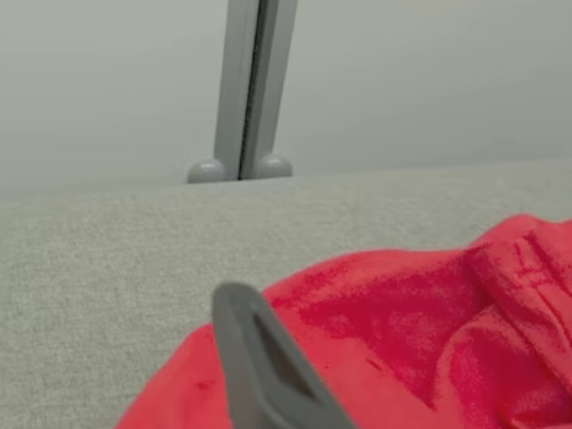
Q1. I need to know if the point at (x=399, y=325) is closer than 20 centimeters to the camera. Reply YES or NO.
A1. NO.

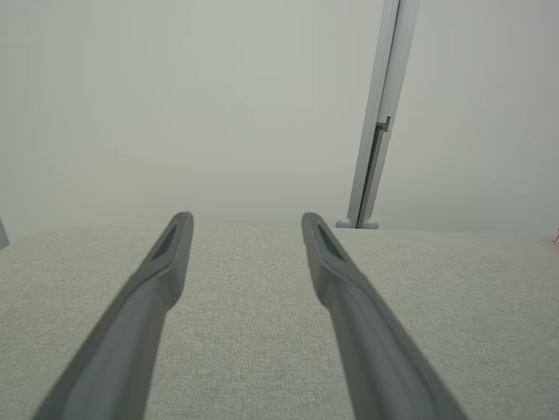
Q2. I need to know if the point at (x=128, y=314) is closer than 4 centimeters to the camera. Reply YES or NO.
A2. NO.

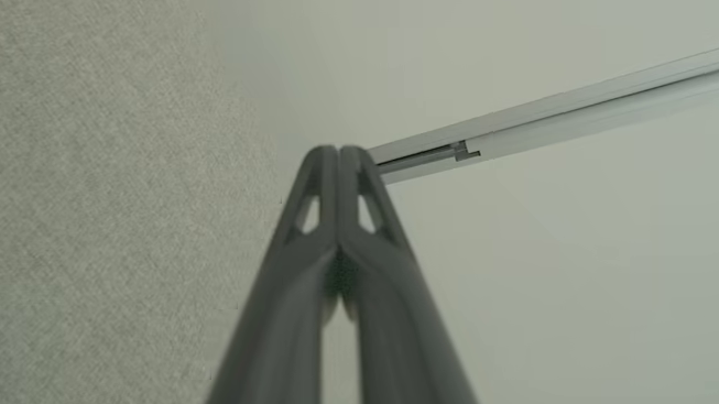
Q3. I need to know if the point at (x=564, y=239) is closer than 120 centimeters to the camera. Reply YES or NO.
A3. YES.

